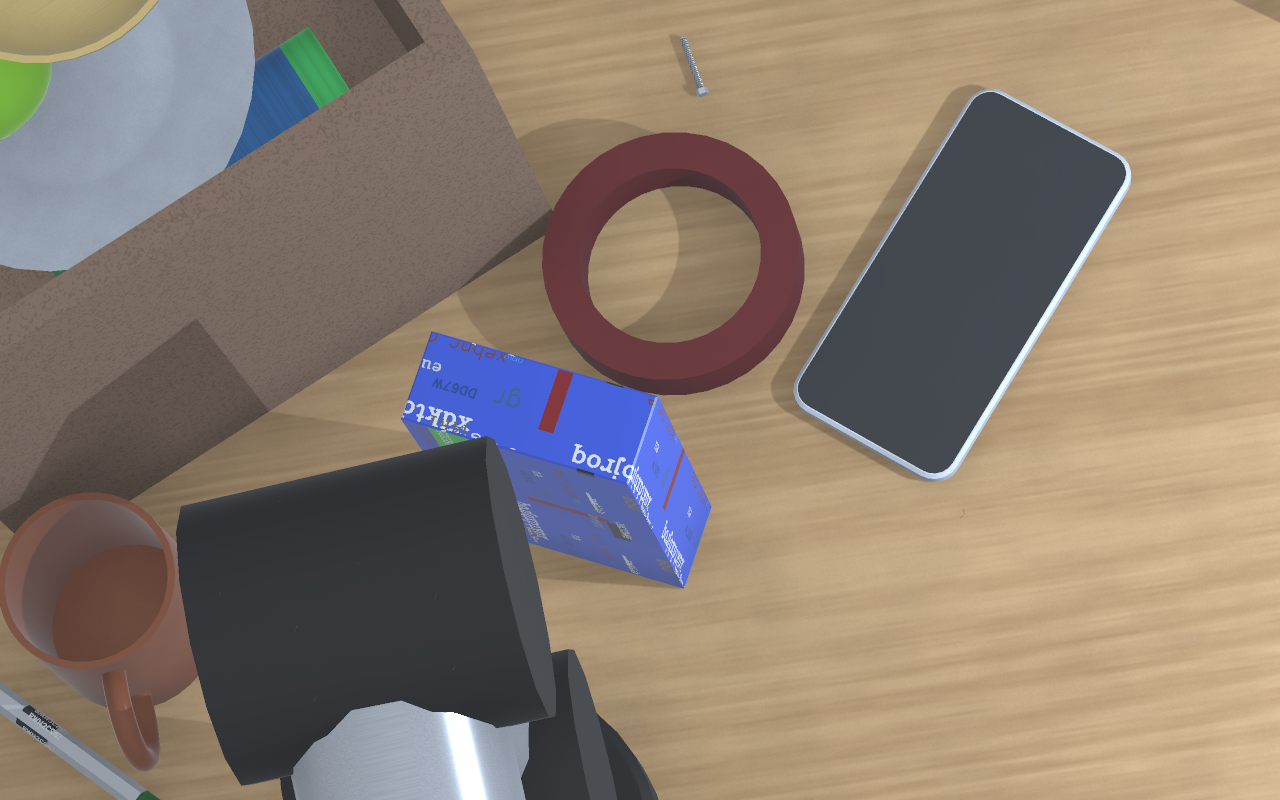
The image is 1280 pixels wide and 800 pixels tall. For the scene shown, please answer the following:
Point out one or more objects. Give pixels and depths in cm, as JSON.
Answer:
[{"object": "box", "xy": [569, 455], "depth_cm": 180.9}, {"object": "phone", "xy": [962, 285], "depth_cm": 197.8}]

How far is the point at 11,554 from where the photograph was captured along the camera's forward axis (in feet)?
6.32

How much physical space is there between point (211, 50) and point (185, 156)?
45mm

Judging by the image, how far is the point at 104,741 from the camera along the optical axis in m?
1.98

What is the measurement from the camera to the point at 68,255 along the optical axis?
1.96m

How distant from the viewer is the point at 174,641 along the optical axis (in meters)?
1.94

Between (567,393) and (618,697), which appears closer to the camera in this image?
(567,393)

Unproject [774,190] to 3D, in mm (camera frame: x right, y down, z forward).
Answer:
(56, -87, 1983)

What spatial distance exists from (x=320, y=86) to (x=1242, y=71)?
38.6 centimetres

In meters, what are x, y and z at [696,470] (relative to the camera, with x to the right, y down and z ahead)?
(0.023, 0.029, 1.980)

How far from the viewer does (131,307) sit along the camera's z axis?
1834 mm

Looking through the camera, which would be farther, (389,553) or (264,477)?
(264,477)

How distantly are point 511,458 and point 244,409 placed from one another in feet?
0.67

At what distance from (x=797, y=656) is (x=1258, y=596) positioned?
0.19 m

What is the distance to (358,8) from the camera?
6.734ft

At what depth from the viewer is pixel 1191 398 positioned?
196.0 cm

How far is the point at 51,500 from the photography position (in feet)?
6.43
